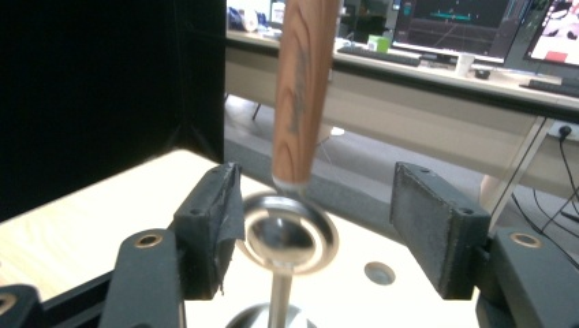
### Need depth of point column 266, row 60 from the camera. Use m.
approximately 1.594 meters

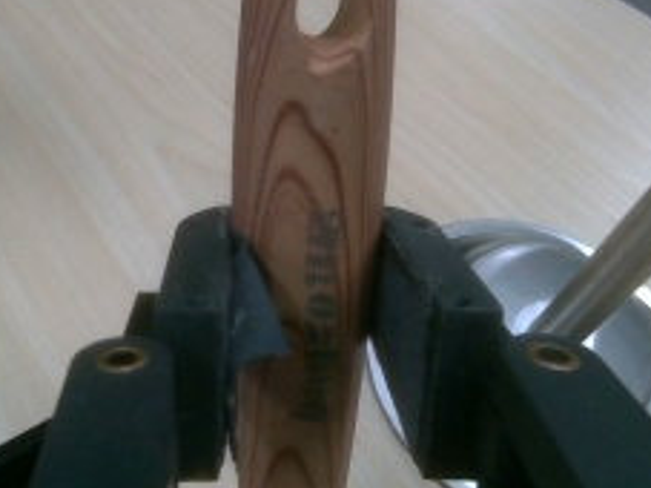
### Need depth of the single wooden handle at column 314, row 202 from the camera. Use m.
approximately 0.089 meters

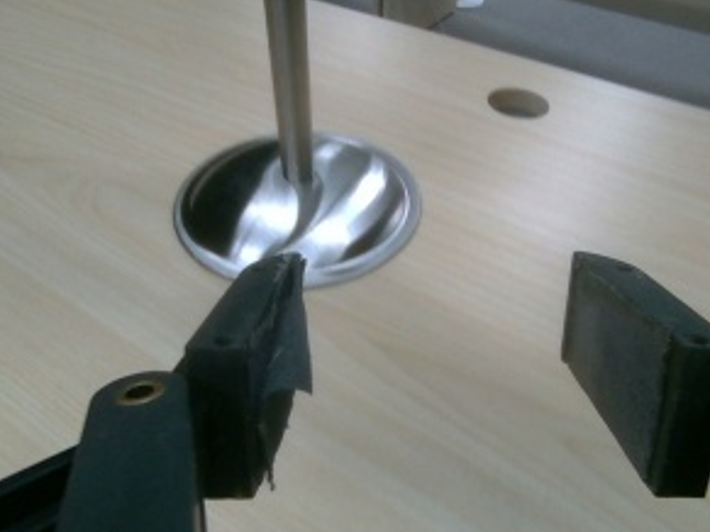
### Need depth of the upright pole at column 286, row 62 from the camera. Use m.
approximately 0.255 meters

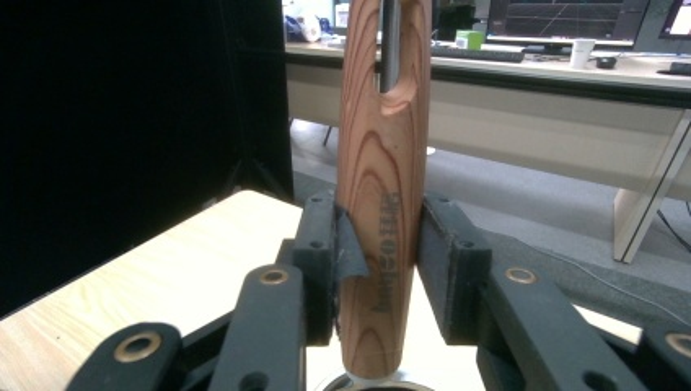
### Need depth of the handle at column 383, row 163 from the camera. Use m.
approximately 0.089 meters

